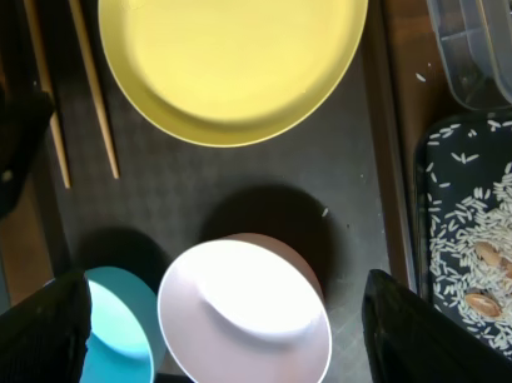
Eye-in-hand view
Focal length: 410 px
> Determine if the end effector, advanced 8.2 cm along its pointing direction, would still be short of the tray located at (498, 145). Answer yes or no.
yes
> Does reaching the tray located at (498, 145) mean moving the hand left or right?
right
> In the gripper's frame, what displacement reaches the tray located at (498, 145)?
right: 16.0 cm; down: 2.1 cm; forward: 14.5 cm
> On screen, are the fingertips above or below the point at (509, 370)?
above
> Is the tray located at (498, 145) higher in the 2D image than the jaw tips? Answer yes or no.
yes
